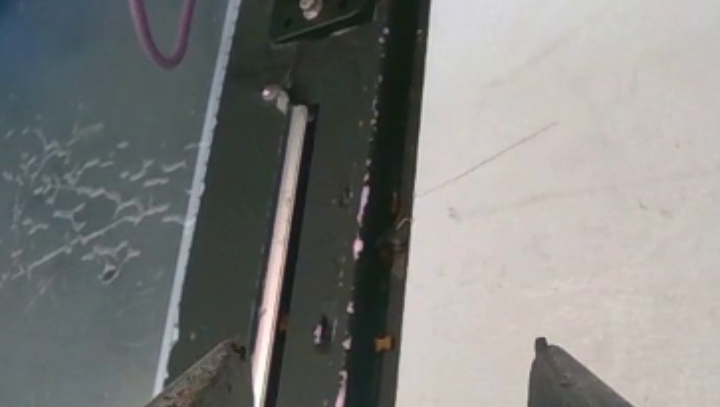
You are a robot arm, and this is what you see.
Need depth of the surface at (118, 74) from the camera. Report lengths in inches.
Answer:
About 24.1 in from the camera.
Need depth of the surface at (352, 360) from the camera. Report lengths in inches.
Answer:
About 15.6 in from the camera.
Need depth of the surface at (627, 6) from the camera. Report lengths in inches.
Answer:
About 15.1 in from the camera.
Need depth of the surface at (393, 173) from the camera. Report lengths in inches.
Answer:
About 17.3 in from the camera.
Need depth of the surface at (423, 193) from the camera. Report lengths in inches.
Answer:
About 16.2 in from the camera.
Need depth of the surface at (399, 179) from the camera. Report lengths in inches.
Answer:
About 17.2 in from the camera.
